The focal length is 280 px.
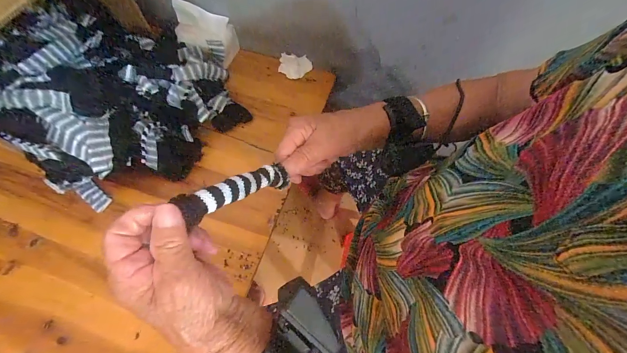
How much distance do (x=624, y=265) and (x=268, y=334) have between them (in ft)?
0.727

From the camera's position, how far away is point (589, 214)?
0.156 meters

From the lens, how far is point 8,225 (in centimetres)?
51.7

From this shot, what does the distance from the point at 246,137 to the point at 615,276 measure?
583 mm

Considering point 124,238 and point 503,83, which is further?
point 503,83

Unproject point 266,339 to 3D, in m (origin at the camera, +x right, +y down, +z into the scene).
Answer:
(-0.037, 0.129, 0.218)

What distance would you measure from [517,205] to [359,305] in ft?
0.822

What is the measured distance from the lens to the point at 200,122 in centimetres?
59.2

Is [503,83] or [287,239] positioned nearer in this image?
[503,83]

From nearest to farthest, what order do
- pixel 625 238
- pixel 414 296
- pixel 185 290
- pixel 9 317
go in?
pixel 625 238
pixel 185 290
pixel 414 296
pixel 9 317

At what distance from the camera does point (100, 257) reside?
0.504 meters

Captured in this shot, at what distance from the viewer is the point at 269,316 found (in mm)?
236

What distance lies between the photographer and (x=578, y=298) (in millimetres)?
140

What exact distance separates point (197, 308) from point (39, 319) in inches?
18.47

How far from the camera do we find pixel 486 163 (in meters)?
0.262

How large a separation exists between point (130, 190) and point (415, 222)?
0.543m

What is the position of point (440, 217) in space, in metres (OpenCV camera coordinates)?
(0.124, 0.040, 0.269)

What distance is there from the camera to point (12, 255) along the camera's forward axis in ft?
1.617

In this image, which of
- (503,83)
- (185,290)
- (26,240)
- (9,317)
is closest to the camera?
(185,290)

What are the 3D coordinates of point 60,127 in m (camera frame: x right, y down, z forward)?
(-0.435, -0.085, 0.476)

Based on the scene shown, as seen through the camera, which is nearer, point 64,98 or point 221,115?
point 64,98

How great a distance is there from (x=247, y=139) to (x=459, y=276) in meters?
0.501

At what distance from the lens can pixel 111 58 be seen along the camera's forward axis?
54.5 cm
